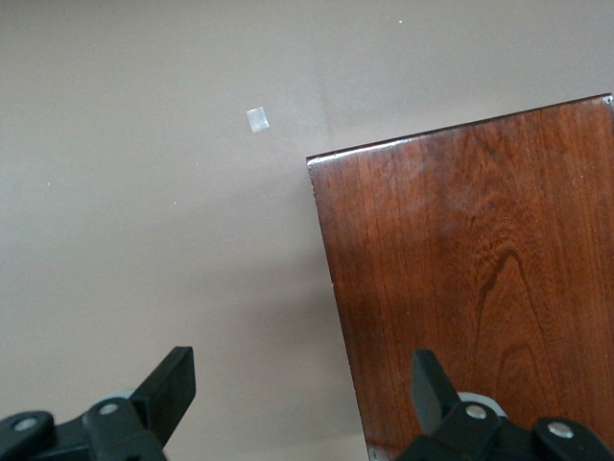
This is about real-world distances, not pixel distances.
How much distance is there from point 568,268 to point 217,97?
1.497 feet

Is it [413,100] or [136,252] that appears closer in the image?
[413,100]

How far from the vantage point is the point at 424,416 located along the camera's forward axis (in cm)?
12.9

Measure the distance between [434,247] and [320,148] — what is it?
25.3cm

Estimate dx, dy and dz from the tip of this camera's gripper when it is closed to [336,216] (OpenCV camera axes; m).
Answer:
(0.033, -0.078, 0.154)

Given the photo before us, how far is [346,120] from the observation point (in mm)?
511

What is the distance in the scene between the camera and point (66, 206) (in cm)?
53.6

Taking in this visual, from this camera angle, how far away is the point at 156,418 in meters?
0.121

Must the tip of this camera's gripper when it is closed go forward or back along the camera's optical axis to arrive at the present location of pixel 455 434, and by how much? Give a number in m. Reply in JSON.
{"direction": "back", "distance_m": 0.069}

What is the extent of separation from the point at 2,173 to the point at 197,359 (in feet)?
1.280

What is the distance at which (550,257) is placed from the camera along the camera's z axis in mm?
322

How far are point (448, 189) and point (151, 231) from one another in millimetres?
416

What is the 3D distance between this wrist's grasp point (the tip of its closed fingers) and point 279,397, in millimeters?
451

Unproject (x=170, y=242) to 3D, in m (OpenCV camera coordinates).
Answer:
(-0.204, 0.011, 0.541)

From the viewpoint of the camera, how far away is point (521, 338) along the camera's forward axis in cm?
33.4

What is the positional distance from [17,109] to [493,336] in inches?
26.04

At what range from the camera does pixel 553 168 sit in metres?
0.311

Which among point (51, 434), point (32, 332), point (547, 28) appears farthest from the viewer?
point (32, 332)

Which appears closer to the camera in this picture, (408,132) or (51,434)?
(51,434)

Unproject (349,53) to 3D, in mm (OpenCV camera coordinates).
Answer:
(54, -244, 498)

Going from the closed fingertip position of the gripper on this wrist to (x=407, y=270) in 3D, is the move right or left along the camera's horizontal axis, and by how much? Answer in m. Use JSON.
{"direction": "right", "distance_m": 0.095}

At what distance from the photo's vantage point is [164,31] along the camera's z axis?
499mm

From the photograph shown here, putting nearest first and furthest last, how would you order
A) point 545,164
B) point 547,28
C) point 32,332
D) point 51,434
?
point 51,434
point 545,164
point 547,28
point 32,332

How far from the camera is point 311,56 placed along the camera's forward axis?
0.500 meters

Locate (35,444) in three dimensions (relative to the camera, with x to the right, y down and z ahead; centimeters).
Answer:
(-7.1, 5.4, 9.5)

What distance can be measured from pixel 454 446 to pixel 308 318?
0.470m

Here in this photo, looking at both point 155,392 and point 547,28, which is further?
point 547,28
